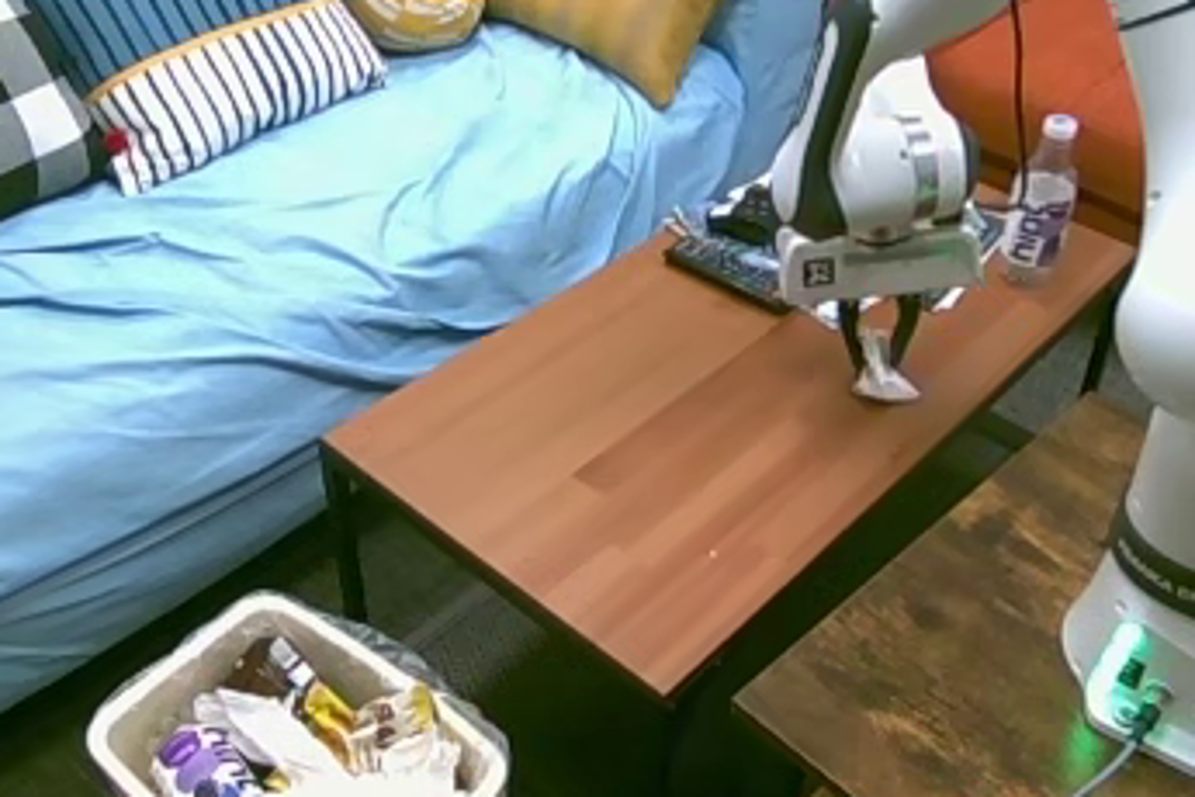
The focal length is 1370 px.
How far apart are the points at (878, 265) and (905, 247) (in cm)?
3.1
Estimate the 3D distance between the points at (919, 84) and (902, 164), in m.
0.095
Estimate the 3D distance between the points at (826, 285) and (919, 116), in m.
0.226
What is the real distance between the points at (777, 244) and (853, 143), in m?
0.241
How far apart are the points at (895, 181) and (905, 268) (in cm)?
20.4
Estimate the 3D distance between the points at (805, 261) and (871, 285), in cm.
7.3
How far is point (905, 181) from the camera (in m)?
1.166
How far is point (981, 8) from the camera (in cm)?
102.6
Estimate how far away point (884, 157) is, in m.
1.165
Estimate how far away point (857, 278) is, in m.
1.353
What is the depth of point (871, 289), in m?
1.359
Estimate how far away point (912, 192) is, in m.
1.170
